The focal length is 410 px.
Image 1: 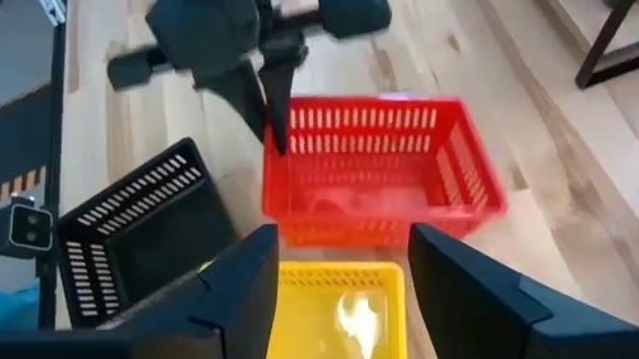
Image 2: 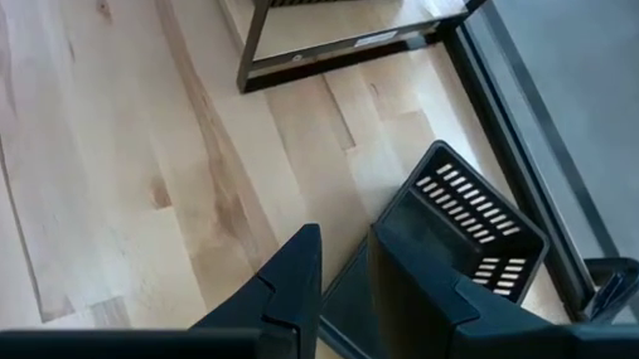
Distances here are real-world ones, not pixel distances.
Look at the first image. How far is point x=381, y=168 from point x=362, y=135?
Best guess: 4 centimetres.
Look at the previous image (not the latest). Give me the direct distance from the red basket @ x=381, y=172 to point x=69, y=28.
About 49 centimetres, straight-line.
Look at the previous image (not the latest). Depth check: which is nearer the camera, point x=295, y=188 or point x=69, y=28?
Point x=295, y=188 is closer to the camera.
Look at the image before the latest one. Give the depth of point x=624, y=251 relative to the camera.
Around 30 centimetres.
